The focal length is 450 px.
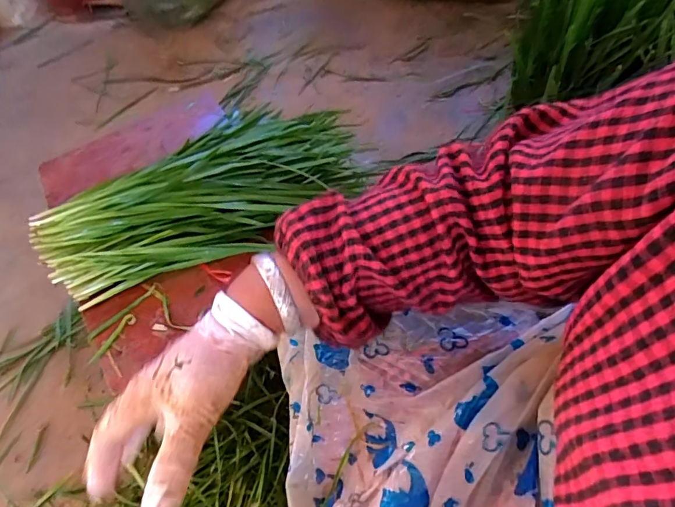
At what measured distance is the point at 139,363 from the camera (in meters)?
0.555

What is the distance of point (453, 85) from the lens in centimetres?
149.1

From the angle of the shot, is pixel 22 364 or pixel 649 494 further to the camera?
pixel 22 364

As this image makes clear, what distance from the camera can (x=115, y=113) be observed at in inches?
58.00

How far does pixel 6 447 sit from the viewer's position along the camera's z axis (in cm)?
84.3

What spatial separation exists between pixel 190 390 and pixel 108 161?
644 millimetres

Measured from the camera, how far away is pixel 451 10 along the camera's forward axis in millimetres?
2067

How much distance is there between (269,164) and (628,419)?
0.556 metres

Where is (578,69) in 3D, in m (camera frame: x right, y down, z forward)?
(0.422, -0.321, 0.792)

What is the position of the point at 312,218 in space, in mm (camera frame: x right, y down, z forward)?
(-17, -24, 306)

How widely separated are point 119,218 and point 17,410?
56.7 centimetres

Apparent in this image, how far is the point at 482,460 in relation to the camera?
33.8cm

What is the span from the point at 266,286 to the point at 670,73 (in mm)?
255

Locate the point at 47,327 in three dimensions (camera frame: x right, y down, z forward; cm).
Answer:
(-61.7, 15.7, 96.3)

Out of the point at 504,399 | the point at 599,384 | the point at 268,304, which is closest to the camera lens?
the point at 599,384

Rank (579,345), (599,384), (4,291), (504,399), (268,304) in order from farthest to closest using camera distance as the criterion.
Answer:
1. (4,291)
2. (504,399)
3. (268,304)
4. (579,345)
5. (599,384)

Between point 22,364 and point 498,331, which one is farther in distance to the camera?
point 22,364

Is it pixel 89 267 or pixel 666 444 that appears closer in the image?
pixel 666 444

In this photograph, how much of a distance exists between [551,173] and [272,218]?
1.461 ft

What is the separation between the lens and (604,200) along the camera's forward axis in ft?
0.738

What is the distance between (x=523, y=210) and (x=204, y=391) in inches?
8.77

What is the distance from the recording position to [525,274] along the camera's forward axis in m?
0.284

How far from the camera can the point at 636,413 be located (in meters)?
0.199
